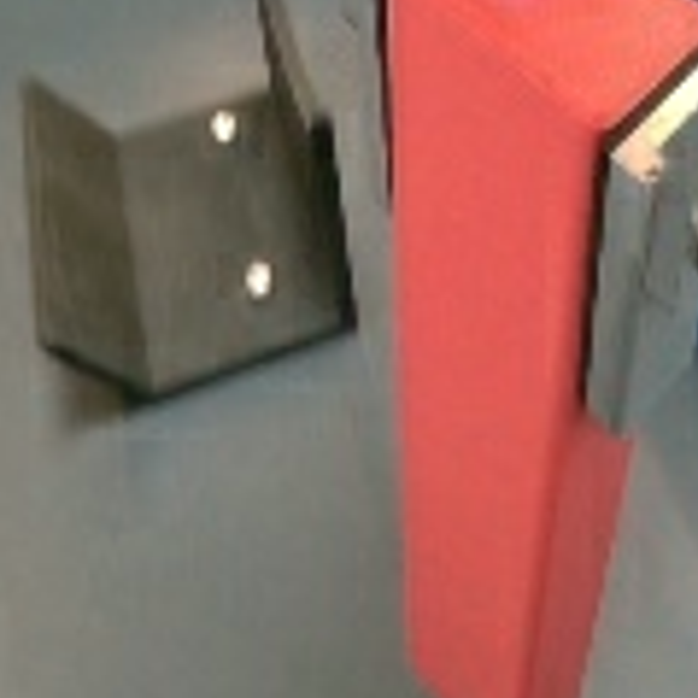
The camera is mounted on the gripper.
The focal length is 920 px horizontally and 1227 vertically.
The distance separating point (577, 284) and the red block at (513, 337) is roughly 1.7 cm.
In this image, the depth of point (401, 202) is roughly 14.5 cm.
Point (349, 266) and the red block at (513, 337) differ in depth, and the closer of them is the red block at (513, 337).
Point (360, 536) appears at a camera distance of 30.6 cm.
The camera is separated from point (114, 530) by 32.1 cm.
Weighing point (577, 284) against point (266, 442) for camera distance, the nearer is point (577, 284).
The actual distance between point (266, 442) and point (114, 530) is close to 5.5 cm.
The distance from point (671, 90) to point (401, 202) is 4.7 cm.
